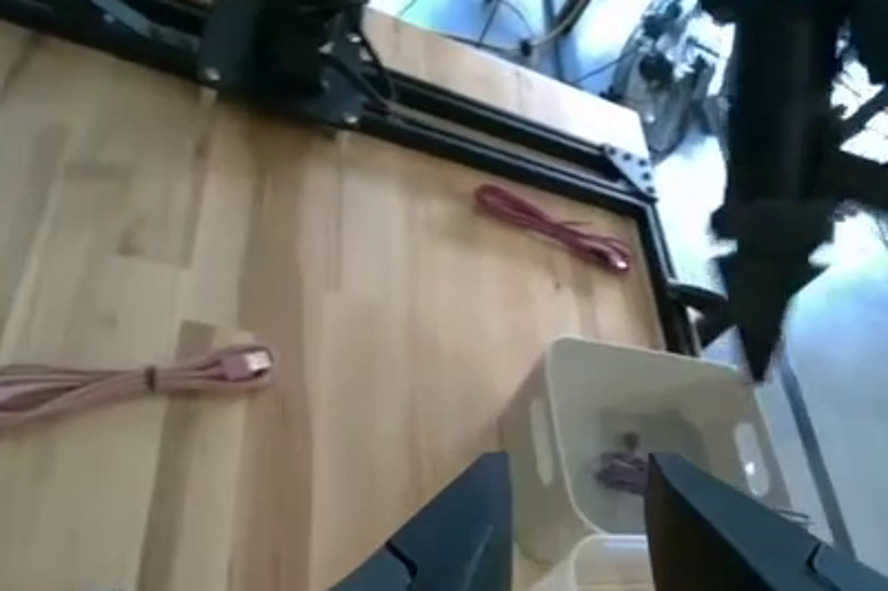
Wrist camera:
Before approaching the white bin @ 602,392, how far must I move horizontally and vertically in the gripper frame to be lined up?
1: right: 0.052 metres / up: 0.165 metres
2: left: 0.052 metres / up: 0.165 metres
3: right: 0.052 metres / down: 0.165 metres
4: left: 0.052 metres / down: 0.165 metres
3
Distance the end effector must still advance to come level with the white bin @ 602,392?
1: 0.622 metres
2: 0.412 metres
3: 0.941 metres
2
